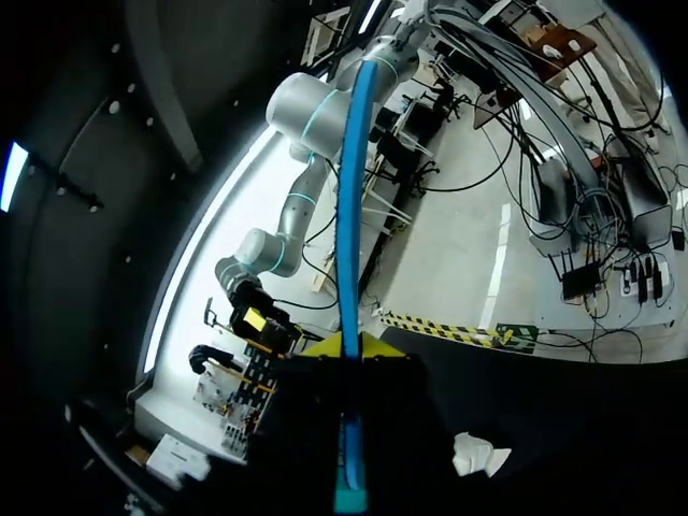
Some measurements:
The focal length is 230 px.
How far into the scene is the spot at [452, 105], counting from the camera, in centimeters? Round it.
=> 293 cm
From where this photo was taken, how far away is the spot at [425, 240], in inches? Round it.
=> 95 in
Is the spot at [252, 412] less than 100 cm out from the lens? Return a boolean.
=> false
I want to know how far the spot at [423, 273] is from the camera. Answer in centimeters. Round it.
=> 215 cm
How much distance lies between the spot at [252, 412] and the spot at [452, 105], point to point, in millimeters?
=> 5641 mm
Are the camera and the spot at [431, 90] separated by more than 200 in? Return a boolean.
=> false
